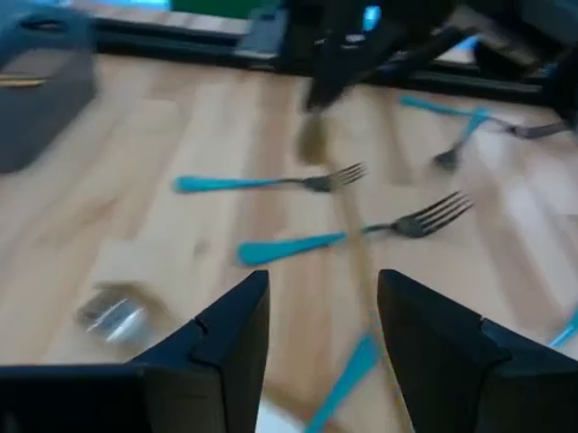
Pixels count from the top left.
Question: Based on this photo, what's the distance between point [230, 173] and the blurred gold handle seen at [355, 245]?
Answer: It comes to 0.137 metres.

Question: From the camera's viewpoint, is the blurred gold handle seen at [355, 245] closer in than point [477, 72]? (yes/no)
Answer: Yes.

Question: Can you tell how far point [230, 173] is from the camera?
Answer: I'd say 0.371 metres.

